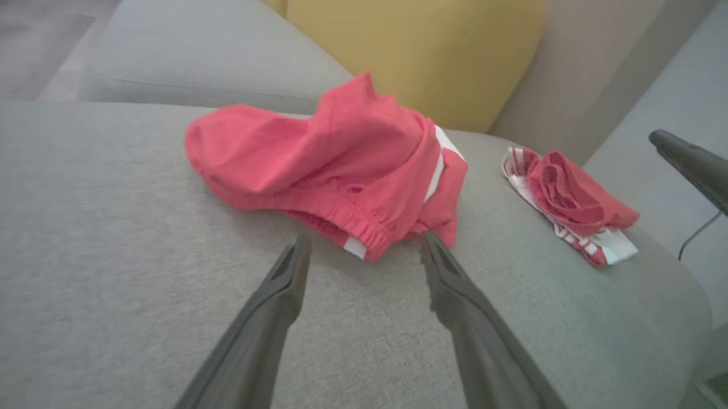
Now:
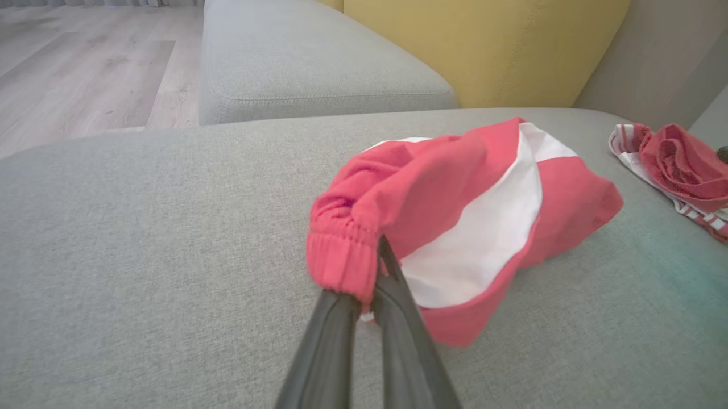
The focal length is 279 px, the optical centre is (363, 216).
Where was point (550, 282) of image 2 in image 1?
[405, 305]
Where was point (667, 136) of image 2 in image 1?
[551, 162]
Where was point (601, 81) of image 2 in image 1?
[512, 113]
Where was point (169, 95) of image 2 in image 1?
[73, 74]
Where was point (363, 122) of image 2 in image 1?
hidden
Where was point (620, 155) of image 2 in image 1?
[510, 178]
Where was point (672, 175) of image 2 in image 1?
[554, 199]
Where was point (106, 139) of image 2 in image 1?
out of view
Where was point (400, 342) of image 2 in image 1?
on the gripper
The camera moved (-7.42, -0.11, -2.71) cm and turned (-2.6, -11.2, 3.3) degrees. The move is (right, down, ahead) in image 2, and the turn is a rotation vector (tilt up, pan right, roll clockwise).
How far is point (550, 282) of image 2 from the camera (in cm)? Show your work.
In image 1: (405, 305)
Lens distortion: small
Without the rotation = (405, 305) rotated by (2.6, 11.2, -3.3) degrees = (467, 291)
Disparity in x = 467 − 550 = -83 px
Pixels from centre = 467 − 363 = 104 px
Depth = (focal length × move right − pixels from centre × move ahead) ÷ disparity = (279 × (-7.42) − 104 × (-2.71)) ÷ (-83) = (-2070.18 − (-281.84)) ÷ (-83) = -1788.34 ÷ (-83) = 21.5 cm
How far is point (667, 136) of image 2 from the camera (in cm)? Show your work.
In image 1: (551, 162)
Lens distortion: too large to triangulate
Depth by eye ≈ 31.1 cm
